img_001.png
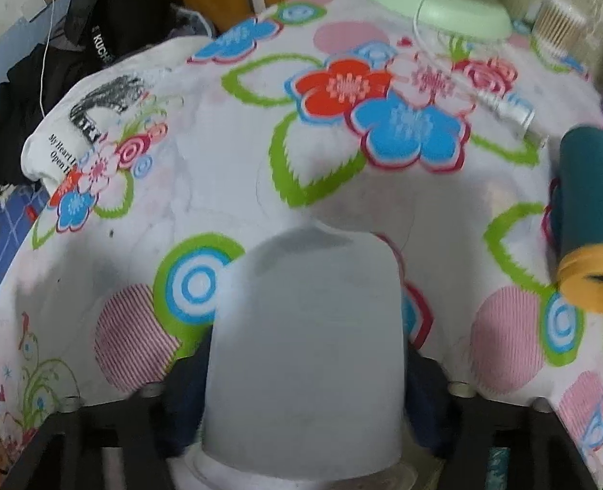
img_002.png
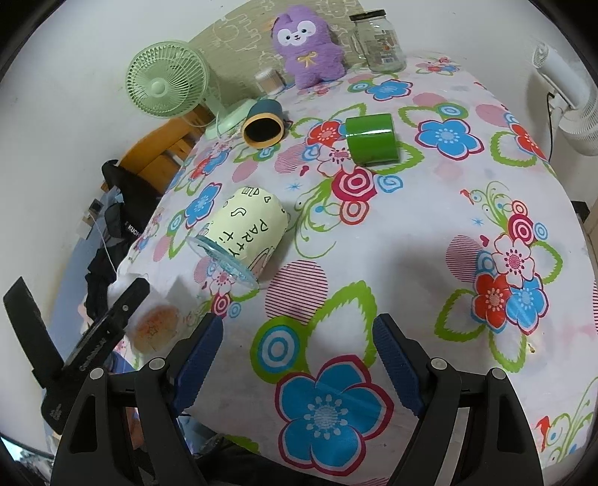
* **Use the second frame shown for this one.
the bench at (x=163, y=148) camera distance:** 0.733 m
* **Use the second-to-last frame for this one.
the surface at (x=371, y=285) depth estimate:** 0.086 m
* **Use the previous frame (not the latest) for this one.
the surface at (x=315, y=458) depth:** 0.063 m
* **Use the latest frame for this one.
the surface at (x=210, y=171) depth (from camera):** 0.409 m
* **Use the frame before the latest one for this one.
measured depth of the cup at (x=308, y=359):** 0.074 m
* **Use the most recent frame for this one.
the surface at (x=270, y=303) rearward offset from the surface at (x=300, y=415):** 0.060 m
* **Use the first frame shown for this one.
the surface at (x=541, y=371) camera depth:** 0.109 m
